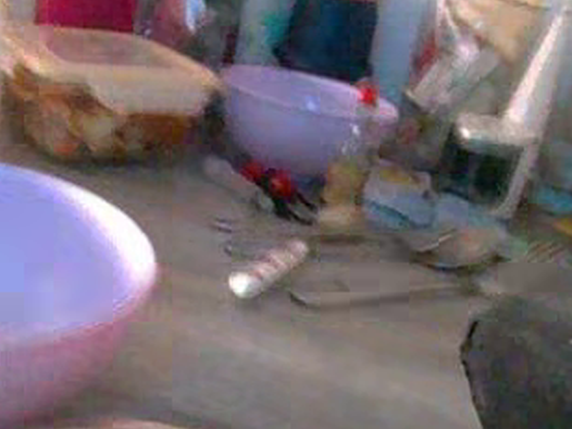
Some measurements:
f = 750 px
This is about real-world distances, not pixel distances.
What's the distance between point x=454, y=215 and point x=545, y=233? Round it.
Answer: My estimate is 8 centimetres.
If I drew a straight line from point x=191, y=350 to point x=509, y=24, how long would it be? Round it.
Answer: I'd say 42 centimetres.
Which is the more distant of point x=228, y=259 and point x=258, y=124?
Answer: Point x=258, y=124 is deeper.
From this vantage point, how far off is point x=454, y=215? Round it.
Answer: Somewhere near 54 centimetres.
